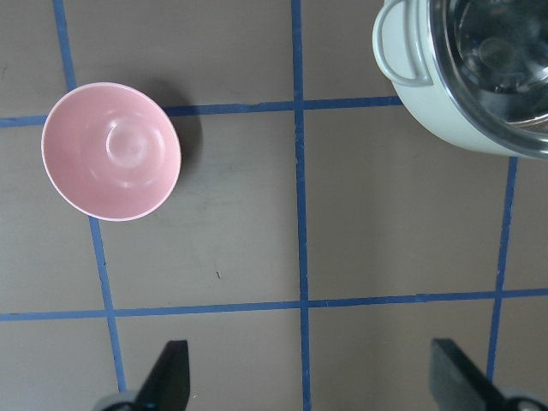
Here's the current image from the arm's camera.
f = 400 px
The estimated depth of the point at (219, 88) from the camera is 0.422 meters.
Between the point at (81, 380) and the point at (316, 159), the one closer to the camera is the point at (316, 159).
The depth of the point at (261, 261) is 0.473 meters.
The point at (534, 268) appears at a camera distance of 0.478 meters.
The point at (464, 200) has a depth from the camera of 0.456 meters.
